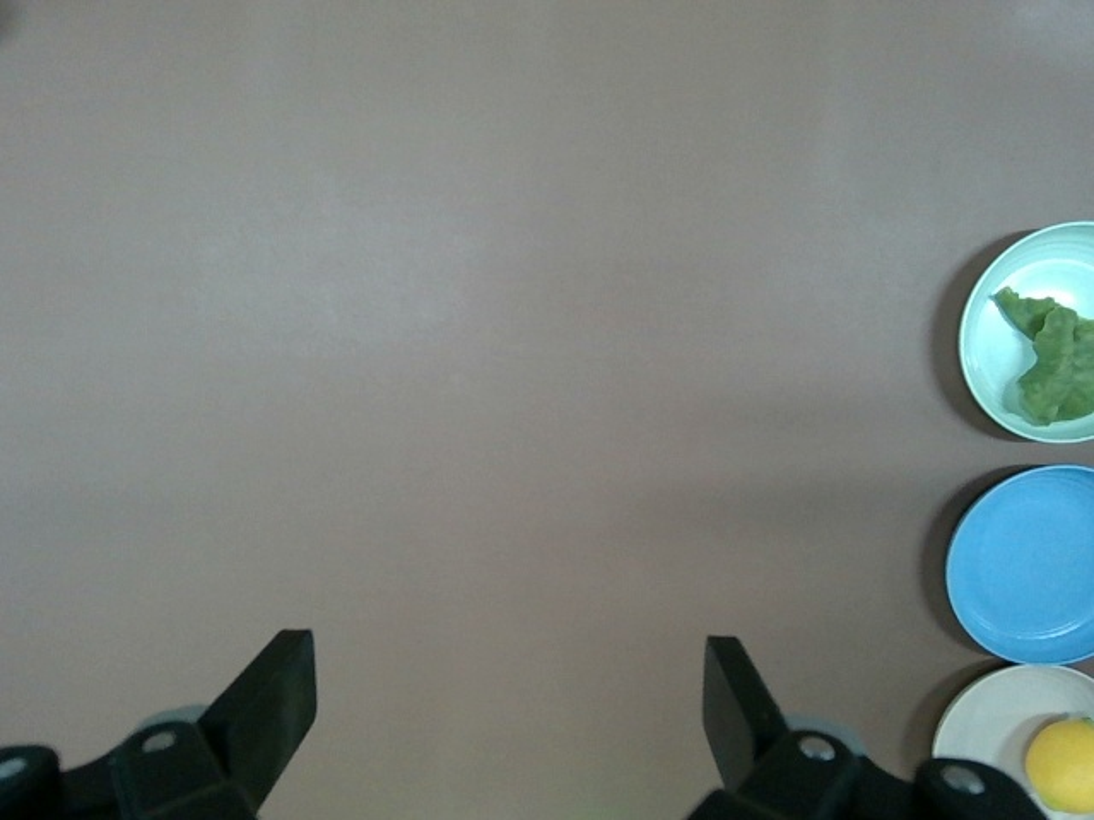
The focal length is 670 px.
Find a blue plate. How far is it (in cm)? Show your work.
Position in the image: (1019, 564)
Endpoints: (1020, 474), (1020, 661)
Size in pixels = 661 - 474 = 187 px
Real size: about 18.6 cm
Distance from the camera = focal length * real size / size in pixels = 670 * 18.6 / 187 = 66.6 cm
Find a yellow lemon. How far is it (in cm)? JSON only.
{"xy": [1062, 750], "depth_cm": 62.6}
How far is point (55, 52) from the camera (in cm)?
60.2
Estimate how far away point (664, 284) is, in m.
0.616
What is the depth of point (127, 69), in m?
0.602
